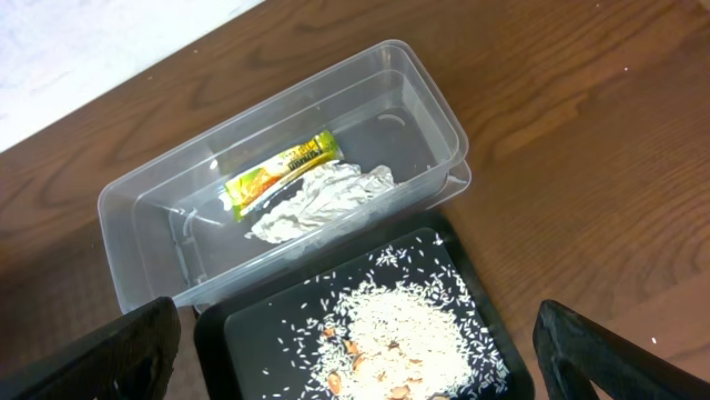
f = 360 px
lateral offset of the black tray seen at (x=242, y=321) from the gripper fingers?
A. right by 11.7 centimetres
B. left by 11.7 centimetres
B. left by 11.7 centimetres
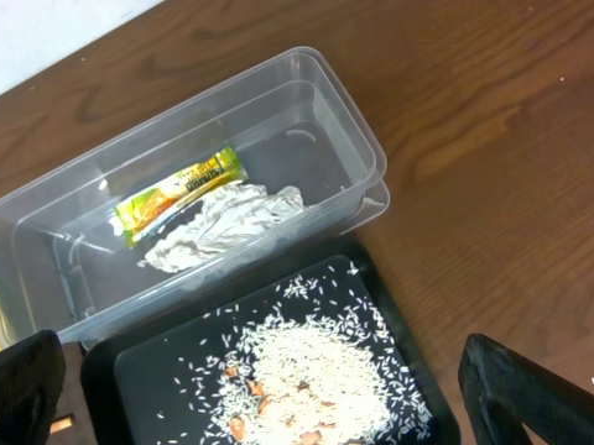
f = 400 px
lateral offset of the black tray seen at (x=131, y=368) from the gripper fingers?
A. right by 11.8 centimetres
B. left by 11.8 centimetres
B. left by 11.8 centimetres
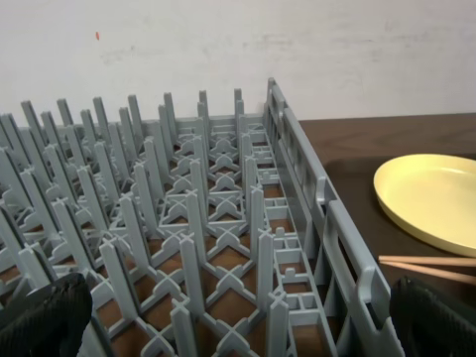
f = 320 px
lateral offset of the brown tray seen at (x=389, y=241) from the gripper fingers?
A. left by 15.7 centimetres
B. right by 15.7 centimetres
B. right by 15.7 centimetres
